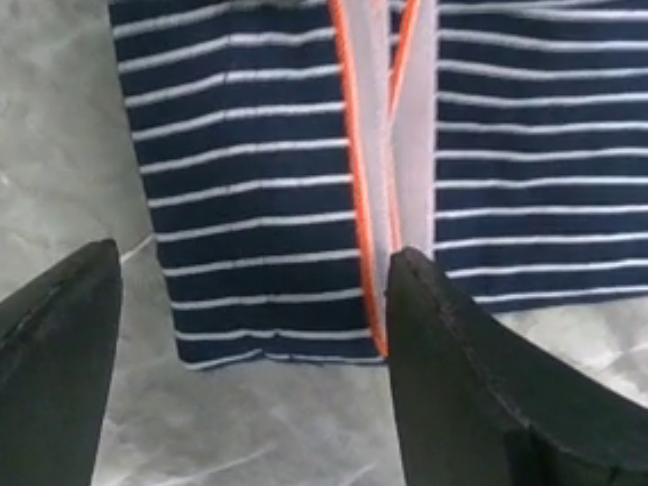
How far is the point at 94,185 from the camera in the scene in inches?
7.03

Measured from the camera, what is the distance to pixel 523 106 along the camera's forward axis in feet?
0.63

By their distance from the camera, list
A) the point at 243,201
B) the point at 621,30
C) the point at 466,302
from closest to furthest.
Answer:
the point at 466,302 → the point at 243,201 → the point at 621,30

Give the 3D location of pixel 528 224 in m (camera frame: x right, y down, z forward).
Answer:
(0.044, -0.004, 0.199)

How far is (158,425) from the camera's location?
0.650 ft

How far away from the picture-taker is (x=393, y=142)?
0.564 feet

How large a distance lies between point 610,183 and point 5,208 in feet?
0.42

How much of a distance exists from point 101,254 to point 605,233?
4.57 inches

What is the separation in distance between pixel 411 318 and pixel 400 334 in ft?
0.04

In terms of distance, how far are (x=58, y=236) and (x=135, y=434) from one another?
1.88 inches

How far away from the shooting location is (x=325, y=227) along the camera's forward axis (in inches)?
6.59

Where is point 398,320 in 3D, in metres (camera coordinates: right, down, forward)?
(0.011, 0.011, 0.137)

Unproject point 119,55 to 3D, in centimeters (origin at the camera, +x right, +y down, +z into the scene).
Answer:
(-3.7, -3.4, 16.0)

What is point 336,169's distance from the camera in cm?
16.6

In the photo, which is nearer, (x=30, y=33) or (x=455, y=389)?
(x=455, y=389)

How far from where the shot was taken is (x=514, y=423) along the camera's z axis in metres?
0.08

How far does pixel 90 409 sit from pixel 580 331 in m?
0.13

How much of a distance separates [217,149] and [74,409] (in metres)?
0.06

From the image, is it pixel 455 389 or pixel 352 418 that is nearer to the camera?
pixel 455 389

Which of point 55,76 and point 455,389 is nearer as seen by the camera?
point 455,389

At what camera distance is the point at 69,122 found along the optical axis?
0.569ft

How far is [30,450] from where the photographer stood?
0.333ft

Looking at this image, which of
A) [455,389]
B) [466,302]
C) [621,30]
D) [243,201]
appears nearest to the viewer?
[455,389]
